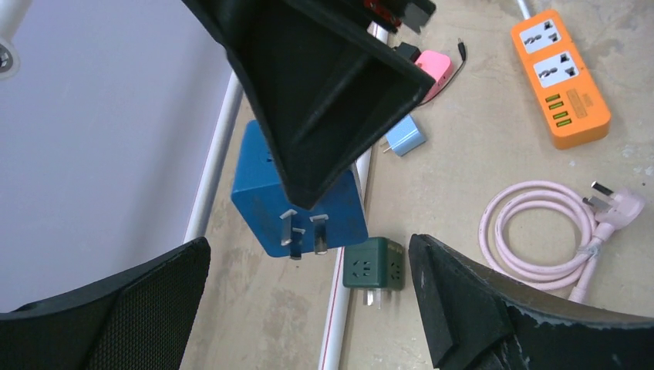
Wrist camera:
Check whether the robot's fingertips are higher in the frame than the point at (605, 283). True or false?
True.
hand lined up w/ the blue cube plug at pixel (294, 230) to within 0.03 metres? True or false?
True.
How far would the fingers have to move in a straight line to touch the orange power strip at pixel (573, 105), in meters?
0.326
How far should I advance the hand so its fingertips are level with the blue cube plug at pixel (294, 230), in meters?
0.015
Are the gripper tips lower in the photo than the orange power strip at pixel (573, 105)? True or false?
True.
